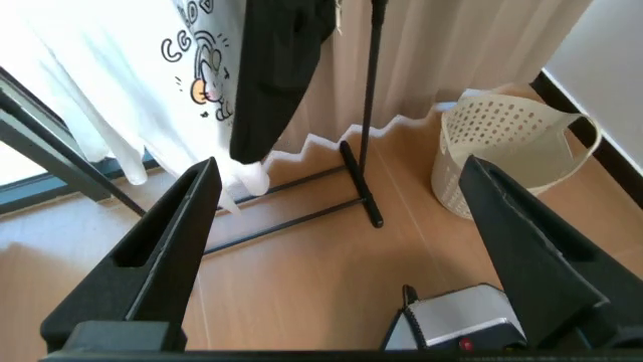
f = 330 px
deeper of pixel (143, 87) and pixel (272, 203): pixel (272, 203)
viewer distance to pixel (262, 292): 1.21 m
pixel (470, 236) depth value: 1.29 m
